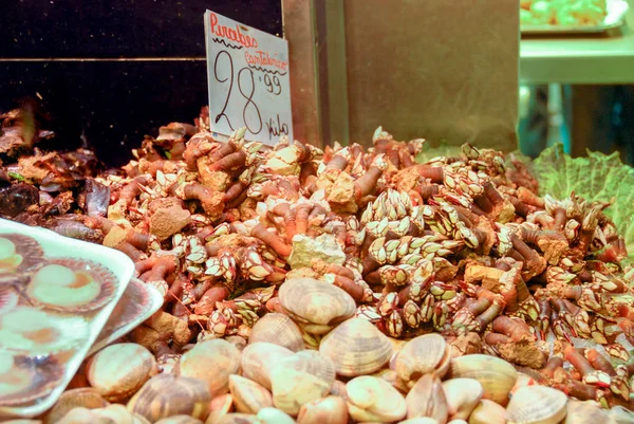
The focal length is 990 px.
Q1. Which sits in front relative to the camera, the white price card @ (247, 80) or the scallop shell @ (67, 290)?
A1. That's the scallop shell.

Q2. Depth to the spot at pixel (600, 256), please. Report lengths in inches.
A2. About 41.3 inches.

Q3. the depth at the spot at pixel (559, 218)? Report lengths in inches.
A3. The camera is 41.1 inches from the spot at pixel (559, 218).

